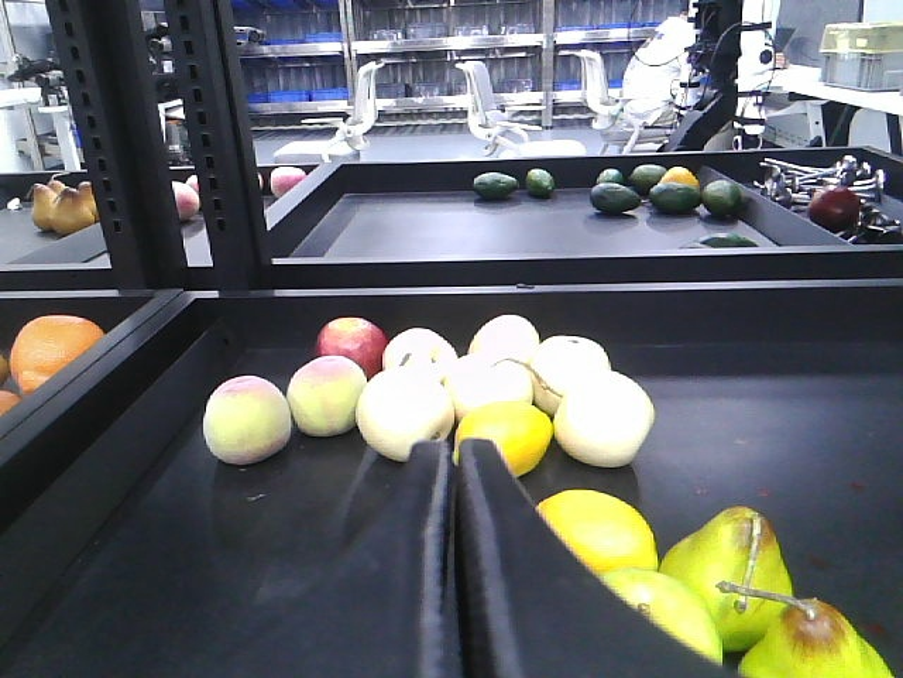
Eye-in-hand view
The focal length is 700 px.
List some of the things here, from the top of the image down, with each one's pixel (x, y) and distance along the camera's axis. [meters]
1. yellow lemon: [679, 174]; 1.364 m
2. green avocado: [613, 174]; 1.468 m
3. green avocado: [642, 178]; 1.442 m
4. green avocado: [539, 182]; 1.479 m
5. green avocado: [488, 185]; 1.468 m
6. brown pear: [44, 197]; 1.400 m
7. green avocado: [610, 198]; 1.323 m
8. green avocado: [669, 198]; 1.317 m
9. green avocado: [723, 198]; 1.263 m
10. brown pear: [72, 213]; 1.363 m
11. red apple: [359, 339]; 0.723 m
12. orange fruit: [45, 345]; 0.714 m
13. yellow lemon: [521, 431]; 0.568 m
14. yellow lemon: [604, 531]; 0.441 m
15. green pear: [740, 545]; 0.396 m
16. green pear: [810, 637]; 0.329 m

